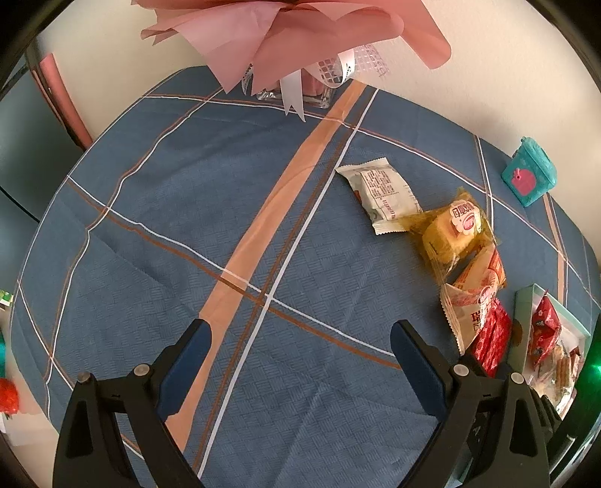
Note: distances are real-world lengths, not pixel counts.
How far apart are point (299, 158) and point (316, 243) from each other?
97mm

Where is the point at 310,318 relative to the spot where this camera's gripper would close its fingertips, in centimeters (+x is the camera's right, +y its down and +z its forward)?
(0.9, 1.1, 3.8)

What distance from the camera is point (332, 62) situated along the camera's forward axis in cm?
14.7

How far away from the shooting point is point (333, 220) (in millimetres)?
199

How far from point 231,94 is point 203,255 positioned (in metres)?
0.27

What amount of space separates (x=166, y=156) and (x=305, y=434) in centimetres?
31.7

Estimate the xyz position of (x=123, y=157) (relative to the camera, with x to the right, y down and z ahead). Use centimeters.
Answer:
(-24.9, -14.3, 23.2)

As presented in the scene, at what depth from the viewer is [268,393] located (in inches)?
5.77

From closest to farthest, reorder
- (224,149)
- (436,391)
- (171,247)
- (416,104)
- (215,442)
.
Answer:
(436,391) → (215,442) → (171,247) → (224,149) → (416,104)

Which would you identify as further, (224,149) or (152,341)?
(224,149)

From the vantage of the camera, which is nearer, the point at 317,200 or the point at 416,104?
the point at 317,200

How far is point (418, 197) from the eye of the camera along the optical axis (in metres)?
0.21

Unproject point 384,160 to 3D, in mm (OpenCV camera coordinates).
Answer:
(92, -107, 224)

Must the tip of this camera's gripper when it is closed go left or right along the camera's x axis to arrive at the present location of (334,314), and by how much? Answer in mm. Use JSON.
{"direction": "right", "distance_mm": 27}

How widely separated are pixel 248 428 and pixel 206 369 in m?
0.06

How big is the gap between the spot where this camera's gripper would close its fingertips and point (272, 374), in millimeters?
57

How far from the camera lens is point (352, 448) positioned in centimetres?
13.0

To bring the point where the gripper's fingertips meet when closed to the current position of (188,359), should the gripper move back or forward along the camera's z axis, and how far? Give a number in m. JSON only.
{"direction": "back", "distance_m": 0.053}

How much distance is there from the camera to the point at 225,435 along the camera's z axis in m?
0.13

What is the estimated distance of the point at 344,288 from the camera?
0.582ft

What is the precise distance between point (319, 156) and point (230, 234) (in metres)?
0.12

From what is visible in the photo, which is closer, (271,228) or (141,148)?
(271,228)

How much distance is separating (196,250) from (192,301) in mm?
45

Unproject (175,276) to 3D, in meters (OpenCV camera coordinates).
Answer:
(-0.105, 0.015, 0.174)

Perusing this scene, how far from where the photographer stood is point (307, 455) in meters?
0.13

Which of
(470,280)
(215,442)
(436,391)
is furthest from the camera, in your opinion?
(470,280)

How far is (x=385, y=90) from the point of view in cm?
29.9
